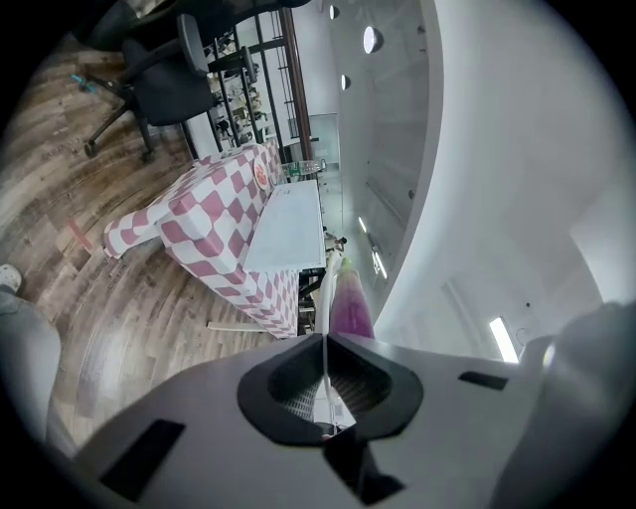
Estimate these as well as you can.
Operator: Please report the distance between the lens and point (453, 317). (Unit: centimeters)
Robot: About 227 cm
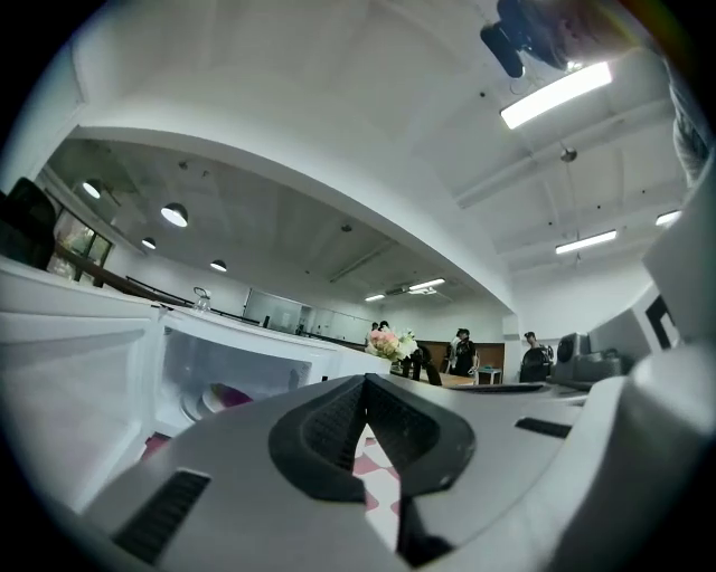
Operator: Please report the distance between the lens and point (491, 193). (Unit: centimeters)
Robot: About 201 cm
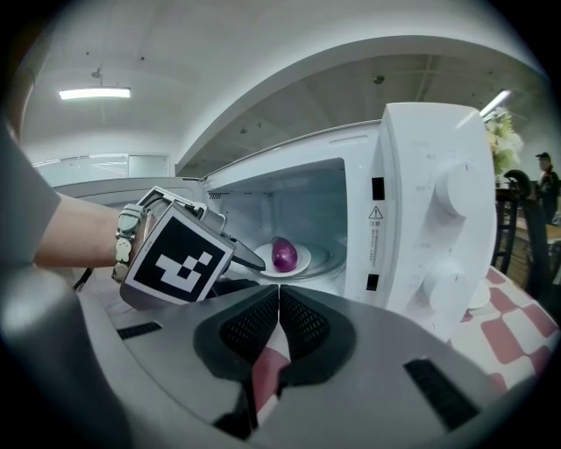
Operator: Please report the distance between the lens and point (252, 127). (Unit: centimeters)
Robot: About 295 cm
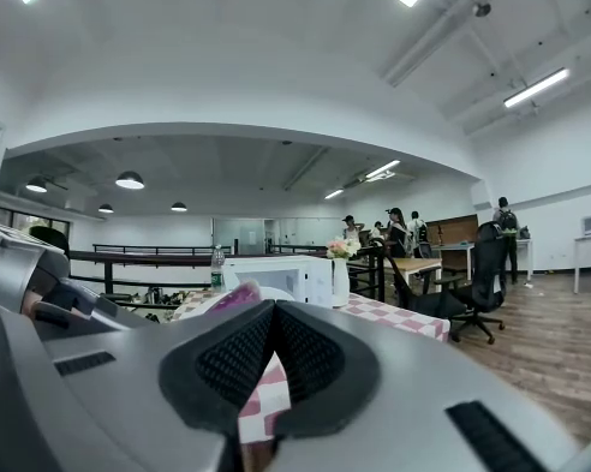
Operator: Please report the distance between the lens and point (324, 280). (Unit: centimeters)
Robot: About 77 cm
